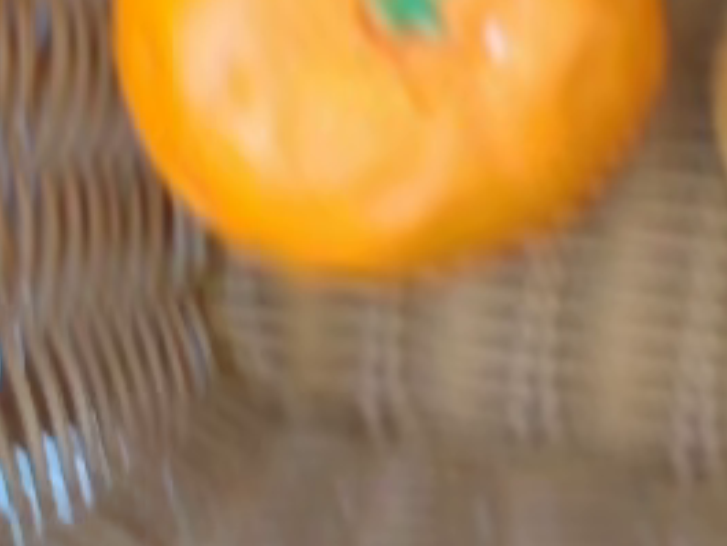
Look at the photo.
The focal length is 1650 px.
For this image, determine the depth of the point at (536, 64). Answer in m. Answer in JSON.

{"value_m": 0.203}

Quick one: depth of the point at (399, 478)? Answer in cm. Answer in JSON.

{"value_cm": 25.6}

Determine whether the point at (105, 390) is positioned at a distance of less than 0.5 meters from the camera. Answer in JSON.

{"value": true}

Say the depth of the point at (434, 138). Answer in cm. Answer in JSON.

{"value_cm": 20.5}

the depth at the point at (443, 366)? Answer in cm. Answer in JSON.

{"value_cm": 27.0}

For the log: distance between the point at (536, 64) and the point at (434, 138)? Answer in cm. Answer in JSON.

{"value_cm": 1.6}

